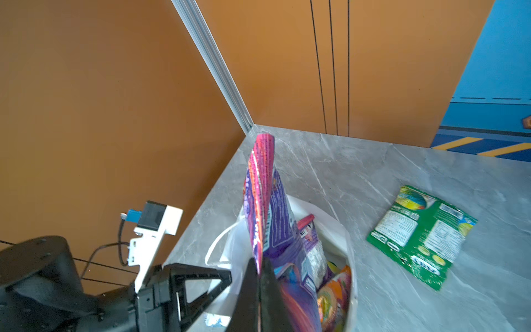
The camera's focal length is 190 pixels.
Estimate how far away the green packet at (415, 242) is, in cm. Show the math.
Actual span ≈ 15.9 cm
Edge pixels: (401, 265), (442, 200)
Apparent span = √((442 − 401)² + (265 − 200)²) = 77 px
Depth = focal length × actual span ÷ apparent span = 190 × 15.9 ÷ 77 = 39.2 cm
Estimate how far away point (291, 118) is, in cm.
68.6
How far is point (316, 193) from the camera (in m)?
0.545
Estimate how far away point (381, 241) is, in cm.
40.9
